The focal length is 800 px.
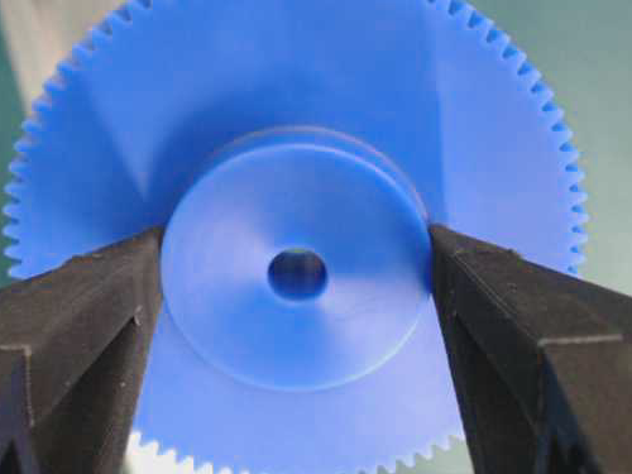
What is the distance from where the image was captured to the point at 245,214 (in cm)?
15.5

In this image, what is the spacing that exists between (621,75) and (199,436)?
21.9 centimetres

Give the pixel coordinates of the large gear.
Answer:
[298, 276]

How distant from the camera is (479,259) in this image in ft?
0.45

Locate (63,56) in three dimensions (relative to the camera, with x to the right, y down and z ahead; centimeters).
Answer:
(-9.6, -6.9, 30.5)

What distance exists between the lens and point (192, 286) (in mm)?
159

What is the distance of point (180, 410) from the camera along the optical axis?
191 mm

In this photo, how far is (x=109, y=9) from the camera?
301mm

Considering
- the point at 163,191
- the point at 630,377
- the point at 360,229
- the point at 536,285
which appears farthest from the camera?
the point at 163,191

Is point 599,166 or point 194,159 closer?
point 194,159

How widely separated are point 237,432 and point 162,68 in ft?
0.28

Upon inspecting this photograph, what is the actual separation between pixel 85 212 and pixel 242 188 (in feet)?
0.15

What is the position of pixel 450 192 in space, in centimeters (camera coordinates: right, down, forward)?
(3.0, -1.0, 17.8)

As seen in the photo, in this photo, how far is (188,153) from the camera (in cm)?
17.2

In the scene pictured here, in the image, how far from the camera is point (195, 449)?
0.645 feet

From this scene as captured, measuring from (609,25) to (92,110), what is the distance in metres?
0.22

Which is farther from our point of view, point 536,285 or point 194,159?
point 194,159

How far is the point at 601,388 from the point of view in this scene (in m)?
0.09
